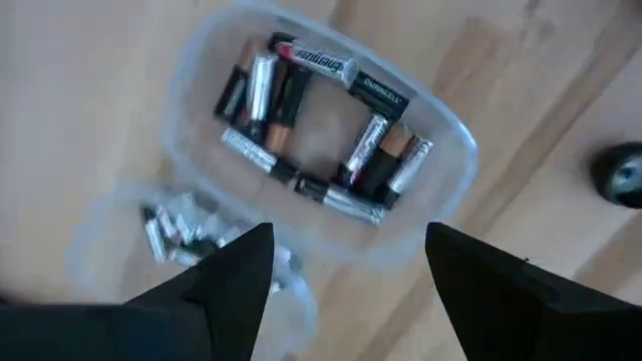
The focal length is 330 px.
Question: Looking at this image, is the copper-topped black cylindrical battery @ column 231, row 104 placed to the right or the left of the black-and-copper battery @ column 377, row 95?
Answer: left

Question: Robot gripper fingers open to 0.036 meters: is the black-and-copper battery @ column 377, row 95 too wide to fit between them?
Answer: no

